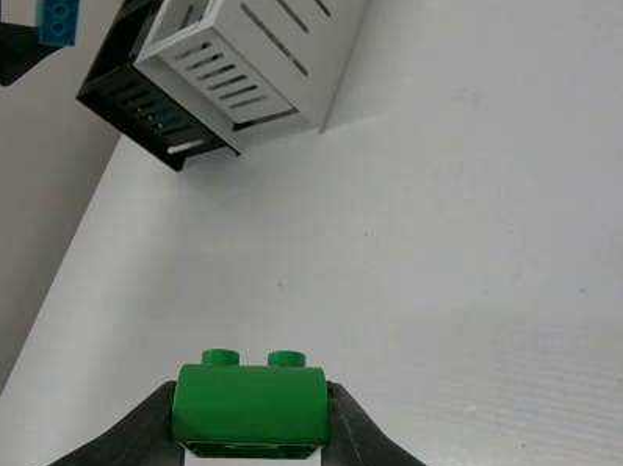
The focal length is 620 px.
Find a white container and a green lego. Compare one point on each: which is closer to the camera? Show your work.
White container: pixel (255, 27), depth ≈ 45.9 cm
Green lego: pixel (248, 402), depth ≈ 12.5 cm
Comparison: 12.5 < 45.9
Closer to the camera: green lego
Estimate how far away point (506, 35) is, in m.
0.410
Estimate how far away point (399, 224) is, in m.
0.404
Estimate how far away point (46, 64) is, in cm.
81.3
